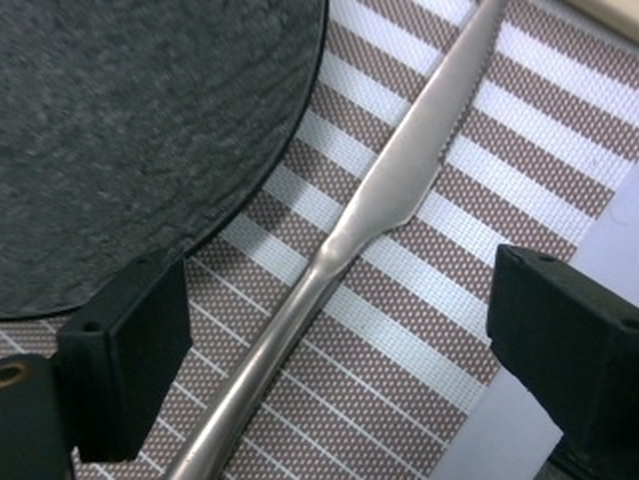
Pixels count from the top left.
> How far is the spot at pixel (404, 123) to the spot at pixel (302, 147)? (Unit: m) Number only.
0.039
> Point to the knife, then give the depth in m. (Use skip if it's out of view.)
(362, 215), 0.158 m
> From the camera, how far is the dark plate located at (62, 129)? (Unit: m) Number only. (Use skip if it's out of view.)
0.161
> Checking: how far is the spot at pixel (520, 45) from my camera right now? (Unit: m) Number only.
0.165
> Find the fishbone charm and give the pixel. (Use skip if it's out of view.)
skip
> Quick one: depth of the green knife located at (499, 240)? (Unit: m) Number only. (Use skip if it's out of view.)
skip
